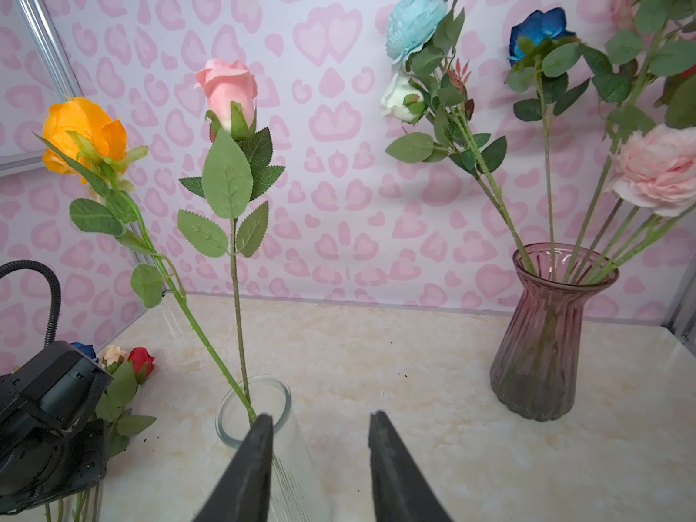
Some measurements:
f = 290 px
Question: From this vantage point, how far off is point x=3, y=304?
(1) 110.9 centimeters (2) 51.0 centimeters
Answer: 2

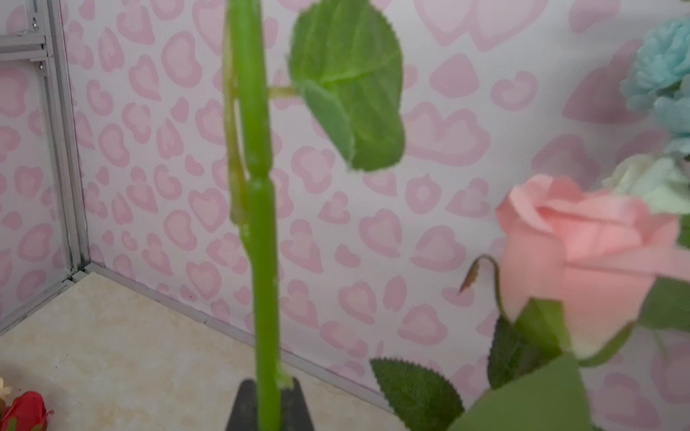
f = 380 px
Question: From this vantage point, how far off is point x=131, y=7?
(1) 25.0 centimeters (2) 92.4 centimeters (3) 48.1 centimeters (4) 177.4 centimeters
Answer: 3

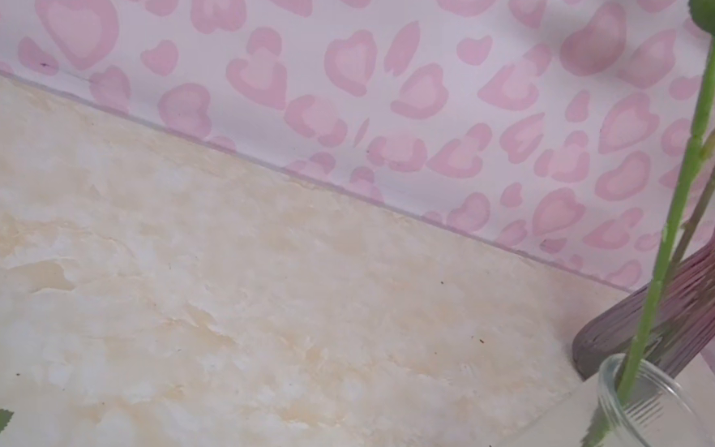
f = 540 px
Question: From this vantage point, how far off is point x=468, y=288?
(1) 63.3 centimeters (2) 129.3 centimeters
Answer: 1

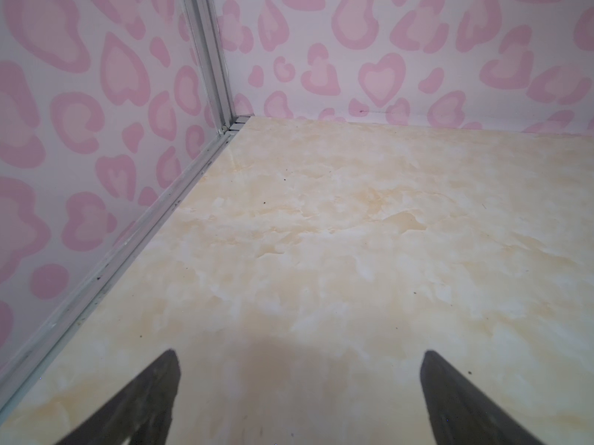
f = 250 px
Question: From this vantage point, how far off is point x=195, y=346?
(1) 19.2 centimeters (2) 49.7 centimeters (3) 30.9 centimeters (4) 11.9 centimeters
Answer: 1

